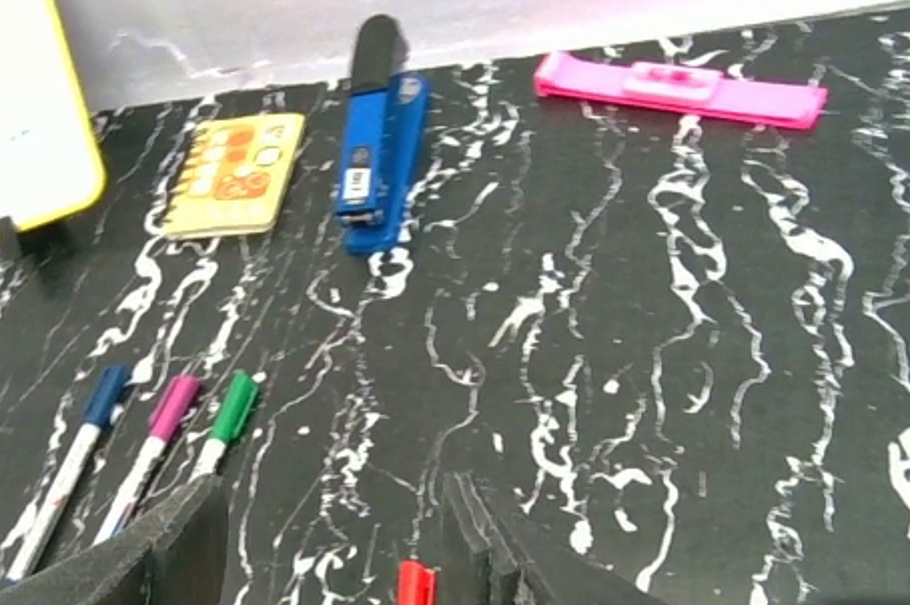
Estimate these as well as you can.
Q: Tapping the red cap at x=417, y=581 on its left side as the camera sees it: will that move the red cap at x=417, y=581 away from the pink bar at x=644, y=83?
(1) no
(2) yes
A: (1) no
Q: If the green-capped pen at x=239, y=401 and the pink bar swapped places, would the green-capped pen at x=239, y=401 end up farther left in the picture?
(1) yes
(2) no
A: (2) no
Q: If each object's y is its pixel distance from the top edge of the image, which is nearer zero, the purple-capped pen at x=181, y=391 or the yellow notebook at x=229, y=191?
(1) the purple-capped pen
(2) the yellow notebook
A: (2) the yellow notebook
Q: If a spotlight sweeping sideways lit the red cap at x=417, y=581 first and then the yellow notebook, which way was it moving, left or right?
(1) right
(2) left
A: (2) left
Q: To move the yellow notebook closer to the middle of the picture, which way would it have to go, left or right?
(1) right
(2) left
A: (1) right
